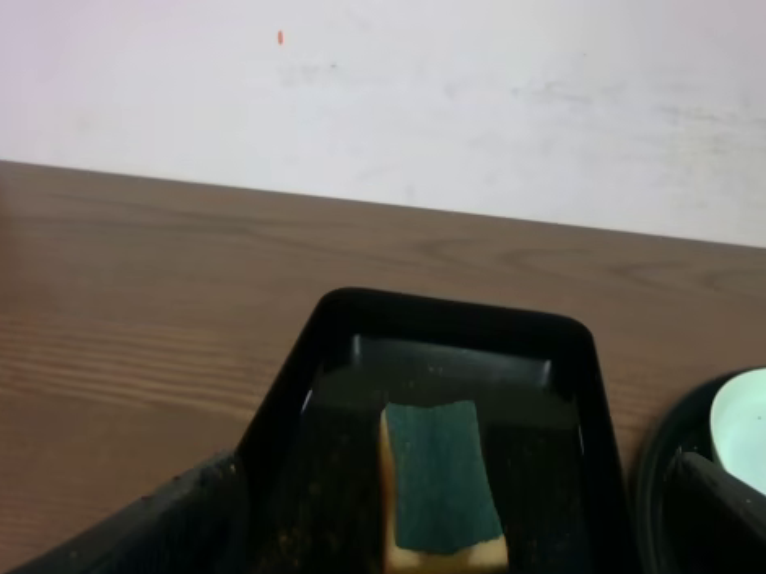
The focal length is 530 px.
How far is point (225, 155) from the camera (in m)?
0.582
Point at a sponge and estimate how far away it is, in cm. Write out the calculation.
Location: (441, 487)
Opposite edges: (382, 492), (488, 488)
Span in pixels = sqrt((488 - 382)^2 + (492 - 488)^2) = 106 px
True span ≈ 5.1 cm
Distance from the camera = focal length * true span / span in pixels = 530 * 5.1 / 106 = 25.5 cm
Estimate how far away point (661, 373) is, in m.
0.394
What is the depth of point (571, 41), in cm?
50.7
